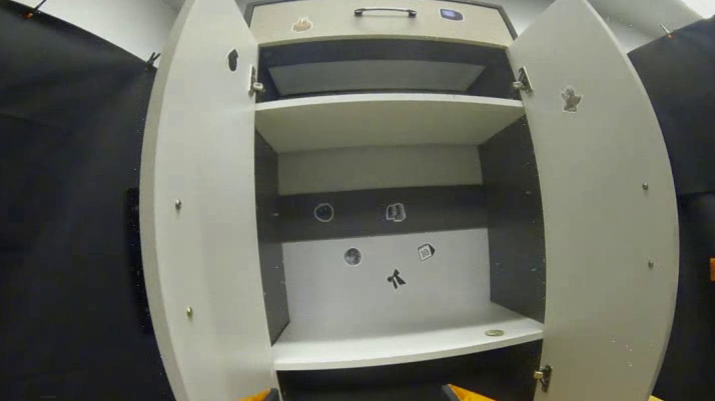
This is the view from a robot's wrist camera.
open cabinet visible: true
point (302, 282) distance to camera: 68.1 cm
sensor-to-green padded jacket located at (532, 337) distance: not visible
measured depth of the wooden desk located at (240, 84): not visible
